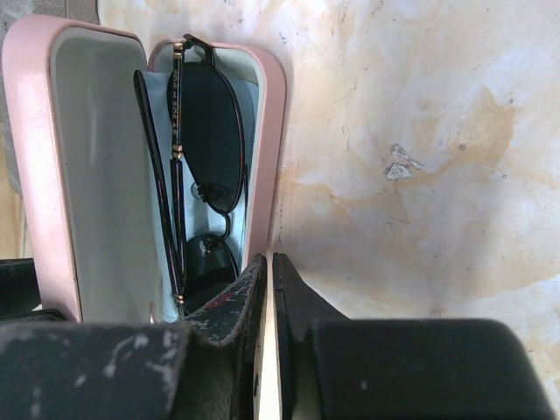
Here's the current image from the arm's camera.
**Estimate how far pixel (548, 278) lies from pixel (227, 405) in the physical scene.**
Roughly 3.6 inches in a straight line.

**Is it the case that pixel (396, 299) lies farther from the camera than pixel (246, 230)?**
No

**So which is further, pixel (121, 54) or pixel (499, 304)?**
The farther one is pixel (121, 54).

**How much distance separates the camera from pixel (374, 109)?**
Maybe 4.4 inches.

**Let me know the depth of pixel (227, 405).**
I'd estimate 2.3 inches.

**What's the camera depth reading for pixel (548, 278)?**
Roughly 3.7 inches from the viewpoint.

